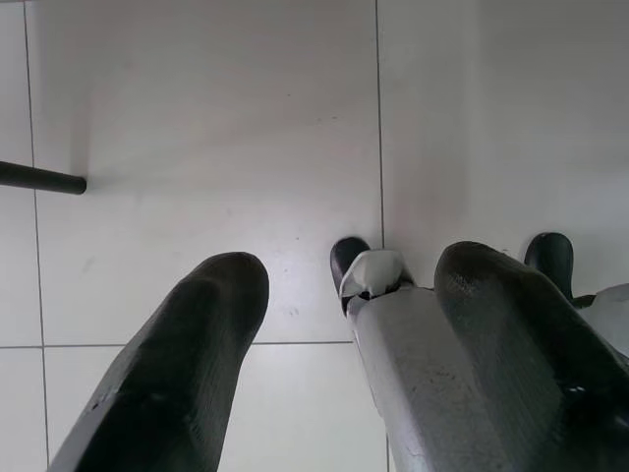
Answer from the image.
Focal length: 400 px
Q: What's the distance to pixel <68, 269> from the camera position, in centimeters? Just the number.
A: 66.2
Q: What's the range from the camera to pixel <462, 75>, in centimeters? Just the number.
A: 61.9
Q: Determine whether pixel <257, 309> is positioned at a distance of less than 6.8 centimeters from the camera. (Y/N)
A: N
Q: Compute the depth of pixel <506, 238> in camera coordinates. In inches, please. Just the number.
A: 24.4
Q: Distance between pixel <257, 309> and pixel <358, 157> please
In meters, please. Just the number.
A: 0.552
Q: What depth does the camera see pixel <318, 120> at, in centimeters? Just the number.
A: 62.4
